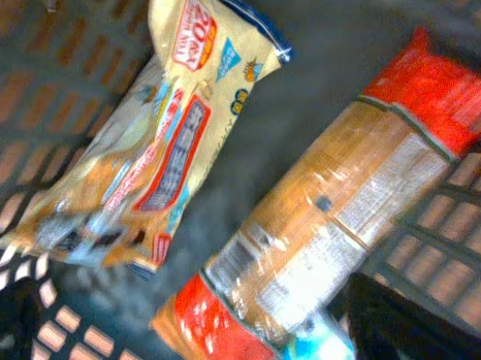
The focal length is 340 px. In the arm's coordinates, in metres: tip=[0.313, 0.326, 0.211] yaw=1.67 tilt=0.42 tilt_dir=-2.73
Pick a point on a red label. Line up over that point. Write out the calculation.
Red label: pixel (197, 28)
Spot straight below the gripper: (224, 202)
Offset right in the picture ≈ -0.014 m
Offset up in the picture ≈ 0.114 m
Picture right, in the arm's axes = (cos(yaw), sin(yaw)) = (cos(1.67), sin(1.67)) = (-0.099, 0.995)
Picture up, in the arm's axes = (-sin(yaw), cos(yaw)) = (-0.995, -0.099)
Move = offset right * picture right + offset up * picture up = -0.014 * (-0.099, 0.995) + 0.114 * (-0.995, -0.099) = (-0.112, -0.025) m
New position = tip + move = (0.313, 0.326) + (-0.112, -0.025) = (0.201, 0.301) m
Distance to move = sqrt((-0.112)^2 + (-0.025)^2) = 0.115 m
Already lined up (within 0.02 m)? 0.115 >= 0.02, so no
